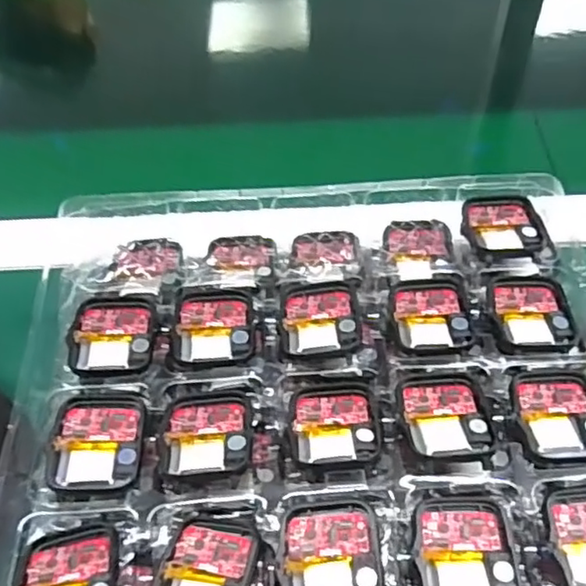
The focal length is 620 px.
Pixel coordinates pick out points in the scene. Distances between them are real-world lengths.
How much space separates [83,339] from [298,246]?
0.120m

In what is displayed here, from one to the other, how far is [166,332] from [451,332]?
0.134m

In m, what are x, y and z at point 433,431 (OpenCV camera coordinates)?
(0.058, 0.057, 0.248)

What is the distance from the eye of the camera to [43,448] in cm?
25.7

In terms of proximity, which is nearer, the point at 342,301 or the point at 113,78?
the point at 342,301

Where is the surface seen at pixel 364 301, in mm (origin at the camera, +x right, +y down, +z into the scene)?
(34, 4, 296)

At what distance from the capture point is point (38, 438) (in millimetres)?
260

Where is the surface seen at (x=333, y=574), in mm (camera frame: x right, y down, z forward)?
(15, 104, 220)

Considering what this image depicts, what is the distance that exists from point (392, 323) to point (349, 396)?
0.044 metres

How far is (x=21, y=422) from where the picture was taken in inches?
10.53

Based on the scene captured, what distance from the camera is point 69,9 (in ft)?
3.735

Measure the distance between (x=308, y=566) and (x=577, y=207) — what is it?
0.965 ft

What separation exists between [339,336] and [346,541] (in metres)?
0.094

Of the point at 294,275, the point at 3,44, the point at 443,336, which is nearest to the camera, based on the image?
the point at 443,336

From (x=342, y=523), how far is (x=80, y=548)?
0.331ft

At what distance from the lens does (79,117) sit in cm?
119.8

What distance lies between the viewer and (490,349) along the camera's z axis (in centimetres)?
28.4

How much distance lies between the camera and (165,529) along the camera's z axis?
0.797 feet

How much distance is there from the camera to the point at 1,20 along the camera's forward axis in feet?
3.689

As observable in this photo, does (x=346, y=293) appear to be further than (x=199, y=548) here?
Yes

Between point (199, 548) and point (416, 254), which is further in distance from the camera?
point (416, 254)

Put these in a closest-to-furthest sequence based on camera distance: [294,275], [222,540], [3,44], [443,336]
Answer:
[222,540]
[443,336]
[294,275]
[3,44]

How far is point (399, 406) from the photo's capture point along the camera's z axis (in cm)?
25.8
